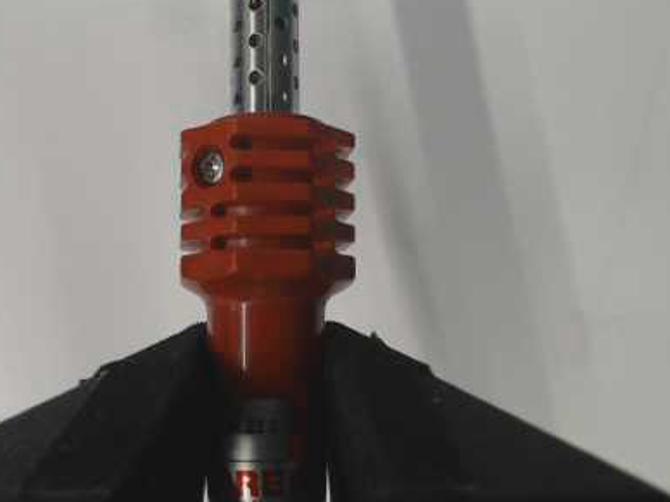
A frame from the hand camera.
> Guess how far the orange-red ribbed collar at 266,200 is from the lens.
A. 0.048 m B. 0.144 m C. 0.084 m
B.
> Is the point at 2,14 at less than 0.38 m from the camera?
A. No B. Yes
B.
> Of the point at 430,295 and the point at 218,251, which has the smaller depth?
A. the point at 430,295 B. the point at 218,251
B.
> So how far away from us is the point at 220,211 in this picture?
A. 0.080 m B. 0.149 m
B.
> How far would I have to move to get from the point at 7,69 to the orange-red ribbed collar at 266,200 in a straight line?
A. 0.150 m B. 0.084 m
B.
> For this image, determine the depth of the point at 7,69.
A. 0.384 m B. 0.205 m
B.
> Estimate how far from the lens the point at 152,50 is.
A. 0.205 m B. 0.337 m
A.
